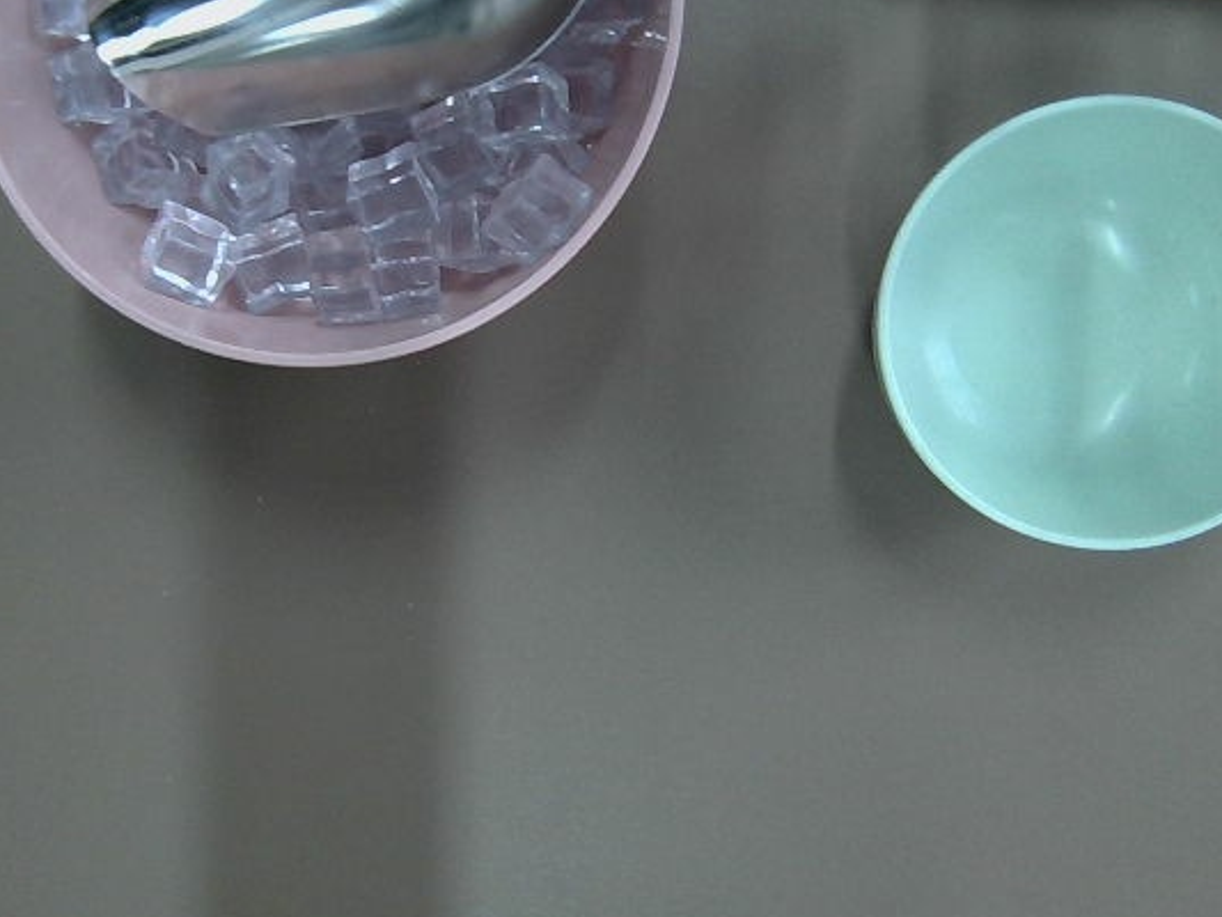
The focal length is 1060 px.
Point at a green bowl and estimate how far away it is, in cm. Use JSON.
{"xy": [1051, 310], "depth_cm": 36.6}
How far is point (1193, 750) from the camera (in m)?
0.369
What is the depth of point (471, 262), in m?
0.332
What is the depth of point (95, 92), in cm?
33.0
